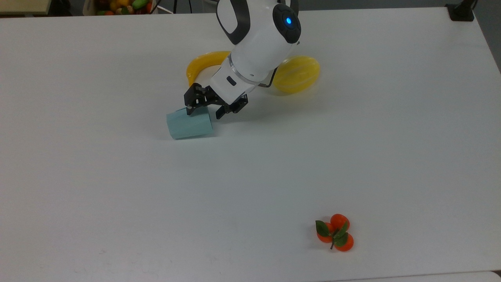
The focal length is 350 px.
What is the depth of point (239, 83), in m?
0.690
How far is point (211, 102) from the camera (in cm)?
79.3
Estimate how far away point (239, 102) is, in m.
0.836
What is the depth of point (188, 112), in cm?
84.5
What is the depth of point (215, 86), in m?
0.675
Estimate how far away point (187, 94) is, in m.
0.797
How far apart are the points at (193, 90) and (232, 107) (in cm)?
13.0
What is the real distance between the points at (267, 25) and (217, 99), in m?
0.240
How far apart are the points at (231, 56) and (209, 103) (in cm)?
15.0
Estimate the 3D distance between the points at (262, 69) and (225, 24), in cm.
10.8
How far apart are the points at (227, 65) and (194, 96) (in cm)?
12.8
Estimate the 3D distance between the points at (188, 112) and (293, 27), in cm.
34.7
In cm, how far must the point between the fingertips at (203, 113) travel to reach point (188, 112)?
4.6
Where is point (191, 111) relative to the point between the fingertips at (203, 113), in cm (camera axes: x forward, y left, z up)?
-4.2, 2.2, 0.1
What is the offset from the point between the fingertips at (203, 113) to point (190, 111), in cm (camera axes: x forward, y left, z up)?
-4.0, 2.5, 0.1
